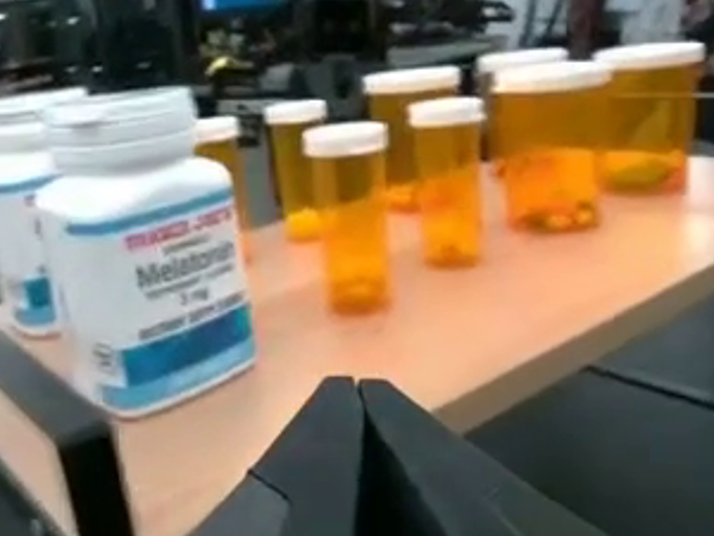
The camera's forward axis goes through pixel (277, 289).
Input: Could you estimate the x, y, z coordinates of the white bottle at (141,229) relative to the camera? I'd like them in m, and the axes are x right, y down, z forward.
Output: [-0.035, -0.015, 0.196]
